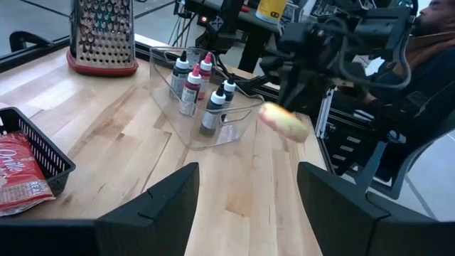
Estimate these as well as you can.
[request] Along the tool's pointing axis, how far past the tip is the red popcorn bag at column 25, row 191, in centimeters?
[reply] 9.4
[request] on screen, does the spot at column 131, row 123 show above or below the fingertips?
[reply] Above.
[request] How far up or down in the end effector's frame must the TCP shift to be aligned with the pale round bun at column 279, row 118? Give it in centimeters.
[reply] 3.9 down
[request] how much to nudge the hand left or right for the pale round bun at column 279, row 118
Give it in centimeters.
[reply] 5.8 to the right
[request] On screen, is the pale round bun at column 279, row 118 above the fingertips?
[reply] Yes.
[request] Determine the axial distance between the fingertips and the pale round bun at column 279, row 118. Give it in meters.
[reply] 0.211
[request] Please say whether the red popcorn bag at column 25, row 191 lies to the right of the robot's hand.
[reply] No.
